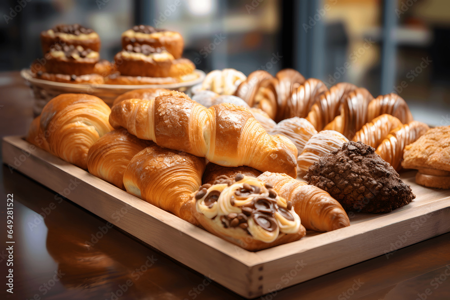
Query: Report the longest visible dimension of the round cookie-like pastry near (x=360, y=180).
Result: Looks like 3.5 inches.
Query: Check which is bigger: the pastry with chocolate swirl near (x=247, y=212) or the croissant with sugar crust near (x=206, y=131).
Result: Larger one: the croissant with sugar crust.
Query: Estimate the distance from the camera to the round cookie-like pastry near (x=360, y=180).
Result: About 22.2 inches from the camera.
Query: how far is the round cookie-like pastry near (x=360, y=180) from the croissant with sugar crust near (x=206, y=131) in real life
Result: Somewhere around 5.4 inches.
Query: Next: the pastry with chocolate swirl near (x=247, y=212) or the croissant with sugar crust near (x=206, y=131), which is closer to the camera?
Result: That's the pastry with chocolate swirl.
